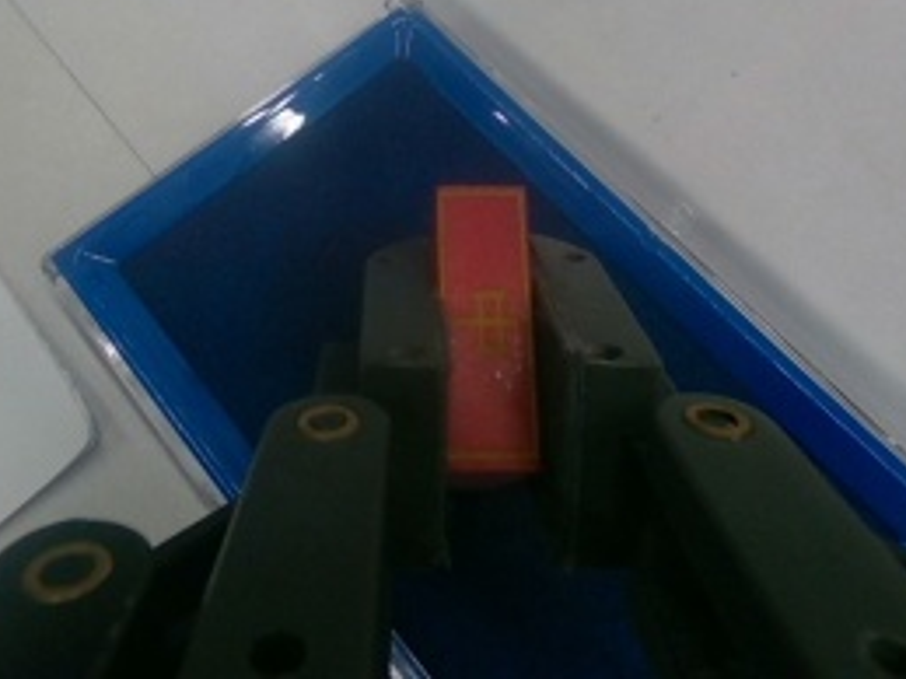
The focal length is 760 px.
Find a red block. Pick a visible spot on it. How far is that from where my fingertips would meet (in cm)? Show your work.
Where the fingertips would meet: at (467, 302), depth ≈ 11.2 cm
Red block: at (477, 211), depth ≈ 9.5 cm
Forward = object depth - fingertip depth = 9.5 - 11.2 = -1.7 cm
Right of the fingertips ≈ 0.0 cm
Down from the fingertips ≈ -1.2 cm
Straight-line distance = √(forward² + right² + down²) = √((-1.7)² + 0.0² + (-1.2)²) = 2.1 cm
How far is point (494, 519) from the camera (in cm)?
11.5
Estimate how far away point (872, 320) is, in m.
0.141
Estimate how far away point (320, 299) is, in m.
0.129
